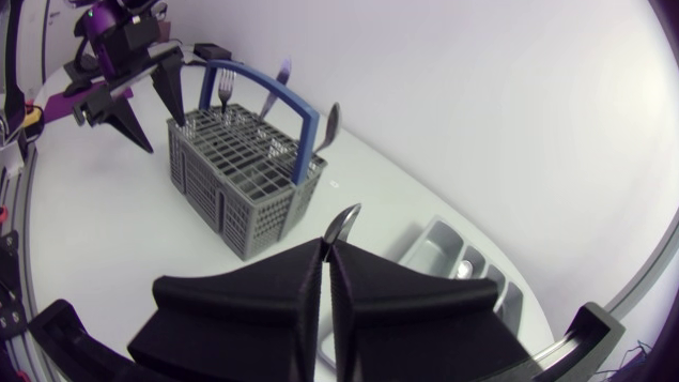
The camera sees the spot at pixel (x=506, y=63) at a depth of 44 cm.
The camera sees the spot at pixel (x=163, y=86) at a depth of 22 cm.
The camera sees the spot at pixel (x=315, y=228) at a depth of 41 cm.
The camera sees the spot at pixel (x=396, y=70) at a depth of 62 cm.
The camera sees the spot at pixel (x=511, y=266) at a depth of 53 cm.
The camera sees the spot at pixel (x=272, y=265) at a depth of 6 cm.
